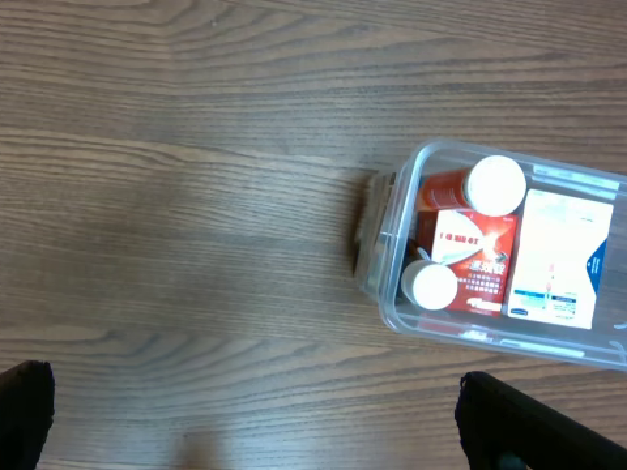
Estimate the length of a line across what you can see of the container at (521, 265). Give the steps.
Physical size ≈ 14.0 cm
Opposite edges: (506, 351), (541, 158)
Size in pixels = sqrt((541 - 506)^2 + (351 - 158)^2) = 196 px
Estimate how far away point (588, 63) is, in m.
0.385
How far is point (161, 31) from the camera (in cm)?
34.9
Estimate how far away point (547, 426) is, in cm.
6.8
